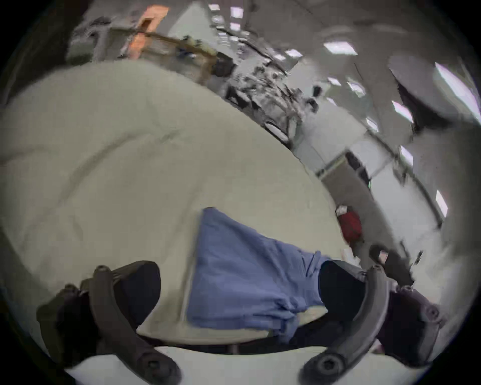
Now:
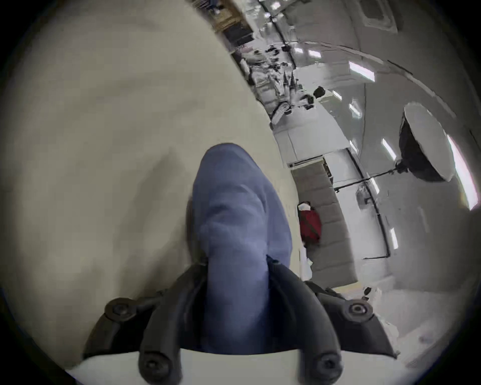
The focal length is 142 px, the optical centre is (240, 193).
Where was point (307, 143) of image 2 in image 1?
[328, 144]
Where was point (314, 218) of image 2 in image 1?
[353, 217]
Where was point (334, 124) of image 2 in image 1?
[345, 114]
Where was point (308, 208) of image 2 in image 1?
[344, 211]
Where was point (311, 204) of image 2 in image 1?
[347, 204]
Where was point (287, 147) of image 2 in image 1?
[311, 155]
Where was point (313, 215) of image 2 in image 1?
[351, 215]
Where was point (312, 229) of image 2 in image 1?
[352, 228]
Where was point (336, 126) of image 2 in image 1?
[347, 116]
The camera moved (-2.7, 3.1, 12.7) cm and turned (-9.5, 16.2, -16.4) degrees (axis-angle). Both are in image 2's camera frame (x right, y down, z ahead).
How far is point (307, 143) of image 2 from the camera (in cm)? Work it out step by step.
Match in image 1: (328, 144)
Lens distortion: too large to triangulate
Estimated depth ≈ 271.9 cm
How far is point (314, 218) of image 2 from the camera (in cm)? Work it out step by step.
Match in image 1: (353, 217)
Lens distortion: too large to triangulate
Estimated depth ≈ 92.0 cm
